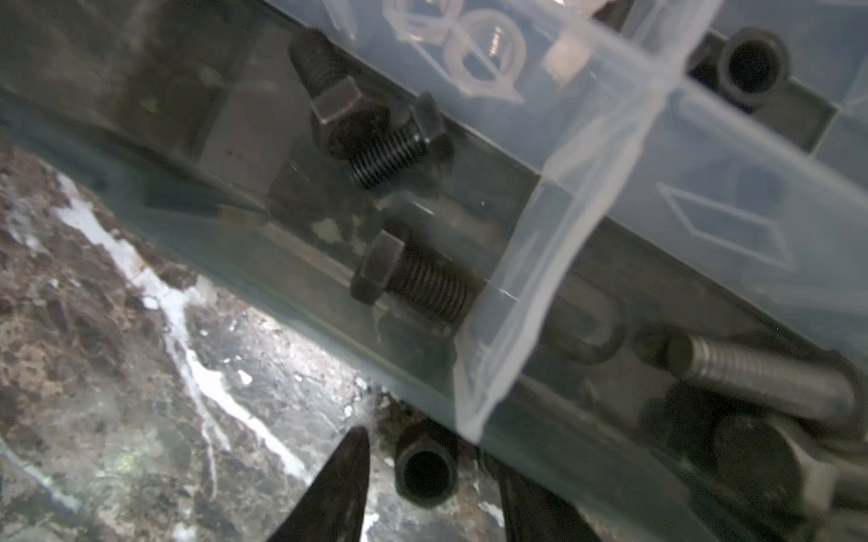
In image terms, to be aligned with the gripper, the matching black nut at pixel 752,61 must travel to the left.
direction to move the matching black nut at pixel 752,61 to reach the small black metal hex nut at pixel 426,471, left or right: left
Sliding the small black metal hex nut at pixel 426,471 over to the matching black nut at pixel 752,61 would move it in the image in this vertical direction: up.
